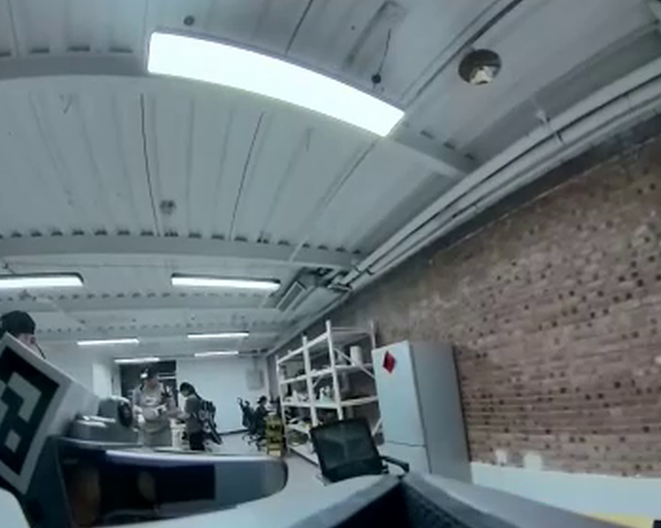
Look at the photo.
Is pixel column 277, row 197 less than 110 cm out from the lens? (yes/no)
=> no
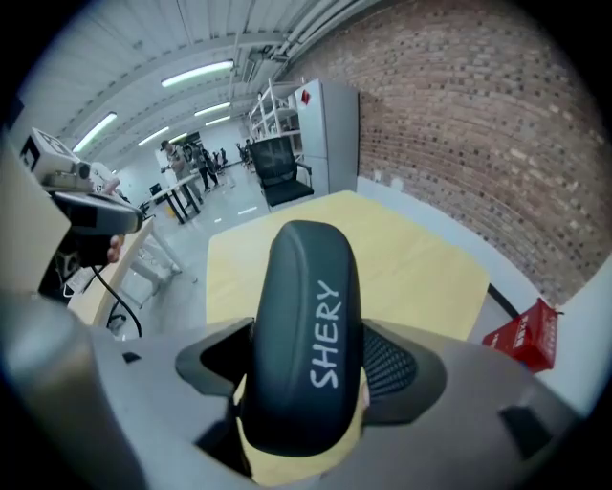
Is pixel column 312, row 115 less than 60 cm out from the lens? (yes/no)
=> no
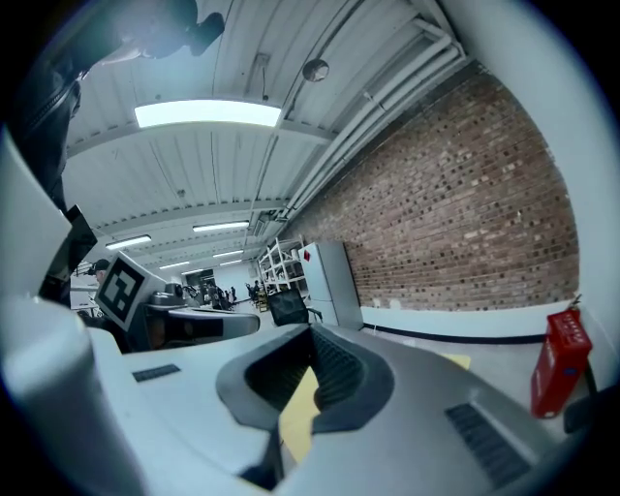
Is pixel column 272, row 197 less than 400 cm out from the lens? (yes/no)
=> yes
